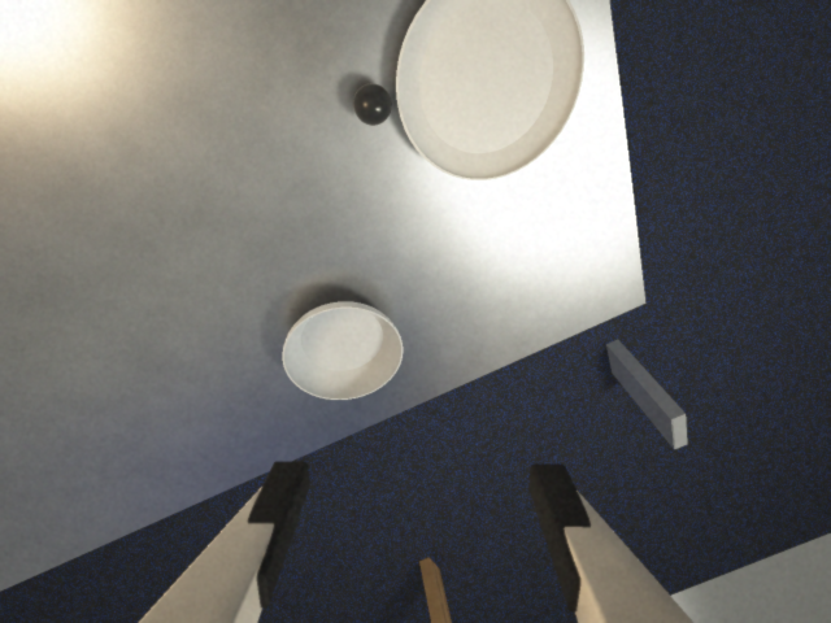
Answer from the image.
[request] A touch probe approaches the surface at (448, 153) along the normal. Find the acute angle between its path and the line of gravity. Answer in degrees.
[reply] 24°
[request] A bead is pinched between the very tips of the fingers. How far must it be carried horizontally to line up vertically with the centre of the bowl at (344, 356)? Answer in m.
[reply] 0.190 m
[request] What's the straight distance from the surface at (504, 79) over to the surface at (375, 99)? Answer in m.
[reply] 0.106 m
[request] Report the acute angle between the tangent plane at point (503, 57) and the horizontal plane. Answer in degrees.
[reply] 0°
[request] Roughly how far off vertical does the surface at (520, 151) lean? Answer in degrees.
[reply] 63°
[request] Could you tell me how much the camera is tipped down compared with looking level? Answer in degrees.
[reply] 54°
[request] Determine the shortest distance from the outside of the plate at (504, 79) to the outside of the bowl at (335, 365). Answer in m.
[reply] 0.137 m
